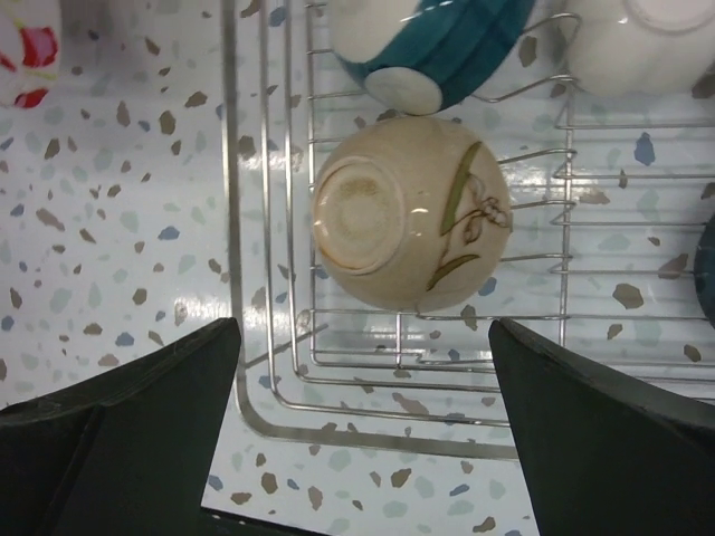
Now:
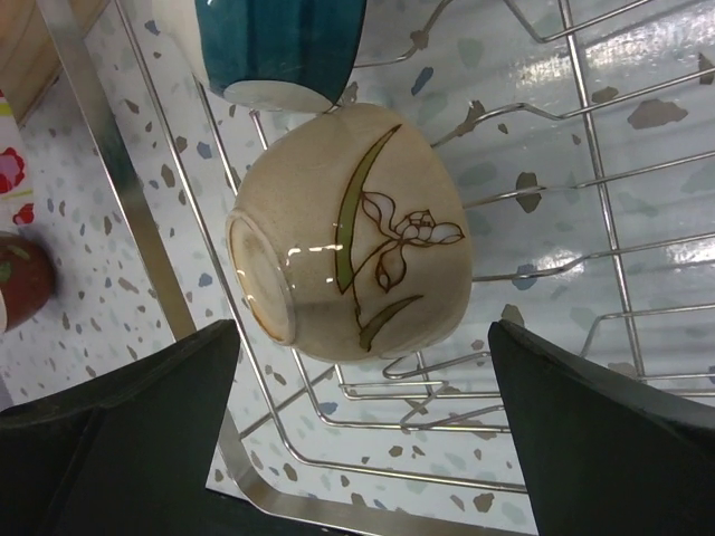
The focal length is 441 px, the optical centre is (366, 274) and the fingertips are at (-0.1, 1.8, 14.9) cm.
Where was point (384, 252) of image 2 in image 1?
[474, 216]
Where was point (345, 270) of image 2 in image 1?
[449, 220]
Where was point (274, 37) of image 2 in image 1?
[455, 47]
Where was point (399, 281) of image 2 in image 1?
[474, 240]
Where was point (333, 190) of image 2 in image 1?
[452, 164]
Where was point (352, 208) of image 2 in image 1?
[461, 180]
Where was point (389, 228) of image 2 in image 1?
[479, 201]
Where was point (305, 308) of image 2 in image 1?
[410, 239]
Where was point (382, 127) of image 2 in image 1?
[470, 138]
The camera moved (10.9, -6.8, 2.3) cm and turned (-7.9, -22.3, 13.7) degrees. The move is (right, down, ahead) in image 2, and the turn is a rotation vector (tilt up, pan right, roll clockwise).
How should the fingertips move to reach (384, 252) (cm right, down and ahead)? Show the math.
Same point in image 1: (474, 216)
Lens distortion: small
Without the rotation = (474, 216) rotated by (7.9, 22.3, -13.7) degrees = (663, 81)
Shift in x = 663 − 384 = 279 px
Pixels from centre = 663 − 366 = 297 px
Depth = (focal length × move right − pixels from centre × move ahead) / shift = (441 × 10.9 − 297 × 2.3) / 279 = (4806.9 − 683.1) / 279 = 4123.8 / 279 = 14.8 cm
Right of the camera = (x − centre x) × depth / focal length = (384 − 366) × 14.8 / 441 = 0.6 cm
Down from the camera = (y − centre y) × depth / focal length = (252 − 274) × 14.8 / 441 = -0.7 cm
From the fingertips = (right, down, depth) − fingertips = (0.6, -0.7, 14.8) − (-0.1, 1.8, 14.9) = (0.7, -2.5, -0.1) cm
Between the fingers? no
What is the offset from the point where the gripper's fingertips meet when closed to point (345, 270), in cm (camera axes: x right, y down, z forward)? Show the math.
Same point in image 1: (449, 220)
Lens distortion: small
Without the rotation = (449, 220) rotated by (7.9, 22.3, -13.7) degrees = (629, 97)
Shift in x = 629 − 345 = 284 px
Pixels from centre = 629 − 366 = 263 px
Depth = (focal length × move right − pixels from centre × move ahead) / shift = (441 × 10.9 − 263 × 2.3) / 284 = (4806.9 − 604.9) / 284 = 4202 / 284 = 14.8 cm
Right of the camera = (x − centre x) × depth / focal length = (345 − 366) × 14.8 / 441 = -0.7 cm
Down from the camera = (y − centre y) × depth / focal length = (270 − 274) × 14.8 / 441 = -0.1 cm
From the fingertips = (right, down, depth) − fingertips = (-0.7, -0.1, 14.8) − (-0.1, 1.8, 14.9) = (-0.6, -1.9, -0.1) cm
Between the fingers? maybe
